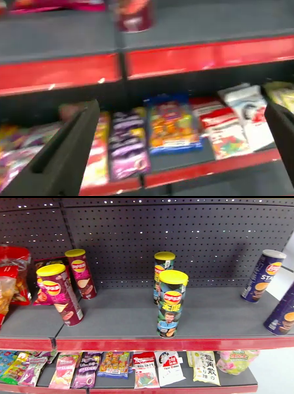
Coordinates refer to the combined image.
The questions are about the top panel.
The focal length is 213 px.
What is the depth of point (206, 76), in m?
0.785
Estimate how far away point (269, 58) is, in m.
0.358
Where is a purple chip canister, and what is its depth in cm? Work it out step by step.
Location: (133, 12)
Opposite edges: (116, 14), (151, 14)
Span in the image = 151 − 116 = 35 px
Actual span ≈ 5.7 cm
Distance from the camera = focal length × actual span ÷ span in the image = 213 × 5.7 ÷ 35 = 34.7 cm
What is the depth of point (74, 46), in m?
0.312
